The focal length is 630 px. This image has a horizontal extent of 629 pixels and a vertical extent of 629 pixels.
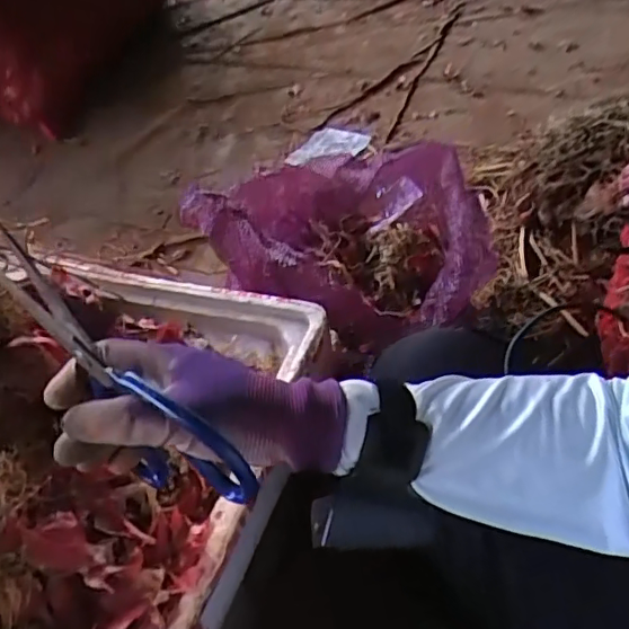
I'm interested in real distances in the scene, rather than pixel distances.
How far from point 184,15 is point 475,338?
215.6cm

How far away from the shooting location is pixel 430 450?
363 millimetres

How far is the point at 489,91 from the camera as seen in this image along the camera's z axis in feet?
5.44

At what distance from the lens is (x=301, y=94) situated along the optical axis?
68.30 inches

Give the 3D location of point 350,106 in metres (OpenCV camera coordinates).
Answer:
(0.093, -0.546, 1.656)

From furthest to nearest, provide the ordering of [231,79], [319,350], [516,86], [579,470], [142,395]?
[231,79]
[516,86]
[319,350]
[579,470]
[142,395]

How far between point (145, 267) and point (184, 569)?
860 millimetres

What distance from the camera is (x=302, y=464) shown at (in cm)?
36.2

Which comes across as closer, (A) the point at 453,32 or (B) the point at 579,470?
(B) the point at 579,470

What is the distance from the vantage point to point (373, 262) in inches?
31.92

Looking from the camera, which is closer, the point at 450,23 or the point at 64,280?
the point at 64,280

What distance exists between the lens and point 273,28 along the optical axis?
2.14 m

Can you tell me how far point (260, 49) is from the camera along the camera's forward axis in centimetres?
199.1

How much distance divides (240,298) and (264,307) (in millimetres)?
25

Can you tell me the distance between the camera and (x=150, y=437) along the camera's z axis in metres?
0.33

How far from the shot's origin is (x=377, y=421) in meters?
0.36

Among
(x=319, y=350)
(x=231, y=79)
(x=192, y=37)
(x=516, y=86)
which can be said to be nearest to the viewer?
(x=319, y=350)

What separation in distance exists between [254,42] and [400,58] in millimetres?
508

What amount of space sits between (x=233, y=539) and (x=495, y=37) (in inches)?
73.79

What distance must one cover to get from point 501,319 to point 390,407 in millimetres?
588

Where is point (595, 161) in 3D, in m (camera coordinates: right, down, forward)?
(0.406, -0.221, 0.912)

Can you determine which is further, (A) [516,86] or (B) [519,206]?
(A) [516,86]

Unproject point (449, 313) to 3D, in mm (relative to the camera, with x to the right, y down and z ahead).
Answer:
(146, -1, 685)
